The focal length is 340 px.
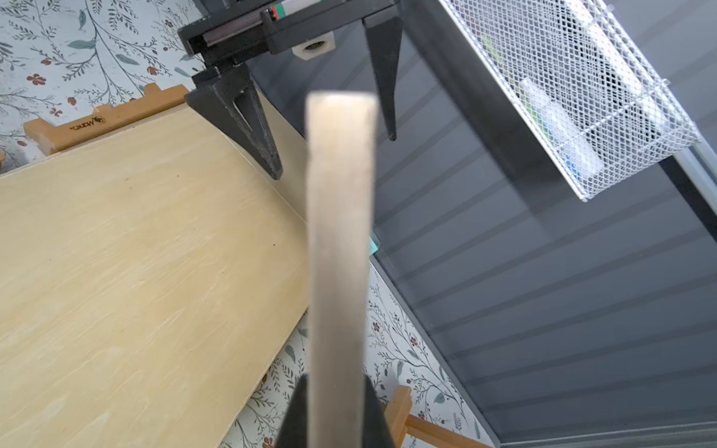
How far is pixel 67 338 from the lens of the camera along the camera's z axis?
10.47 inches

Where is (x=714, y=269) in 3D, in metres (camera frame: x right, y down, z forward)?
(0.443, 0.050, 0.463)

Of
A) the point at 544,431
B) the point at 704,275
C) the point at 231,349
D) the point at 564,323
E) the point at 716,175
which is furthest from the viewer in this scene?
the point at 544,431

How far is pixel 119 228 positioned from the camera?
0.328 metres

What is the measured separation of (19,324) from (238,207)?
230 mm

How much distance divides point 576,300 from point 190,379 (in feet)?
1.772

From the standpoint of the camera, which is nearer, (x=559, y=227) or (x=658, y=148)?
(x=658, y=148)

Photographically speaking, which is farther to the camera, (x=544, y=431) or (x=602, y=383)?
(x=544, y=431)

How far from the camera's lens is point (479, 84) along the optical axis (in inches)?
19.88

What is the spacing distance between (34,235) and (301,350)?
12.25 inches

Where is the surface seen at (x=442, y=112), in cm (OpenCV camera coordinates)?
(13.1, -16.7, 54.3)

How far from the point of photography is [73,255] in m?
0.292

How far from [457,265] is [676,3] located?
415 mm

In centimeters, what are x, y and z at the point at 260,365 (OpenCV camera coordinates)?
(-10.4, 13.6, 36.2)

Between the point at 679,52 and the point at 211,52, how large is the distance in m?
0.500

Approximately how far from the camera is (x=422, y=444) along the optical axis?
545 millimetres

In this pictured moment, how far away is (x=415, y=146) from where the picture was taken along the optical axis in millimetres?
582

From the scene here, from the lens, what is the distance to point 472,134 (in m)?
0.535

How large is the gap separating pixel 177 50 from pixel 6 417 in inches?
20.06

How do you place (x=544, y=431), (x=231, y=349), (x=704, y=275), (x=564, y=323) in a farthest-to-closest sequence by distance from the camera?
(x=544, y=431) > (x=564, y=323) > (x=704, y=275) > (x=231, y=349)

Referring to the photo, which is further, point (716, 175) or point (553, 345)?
point (553, 345)

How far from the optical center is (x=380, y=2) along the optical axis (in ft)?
0.517

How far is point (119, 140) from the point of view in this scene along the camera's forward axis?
0.366 m
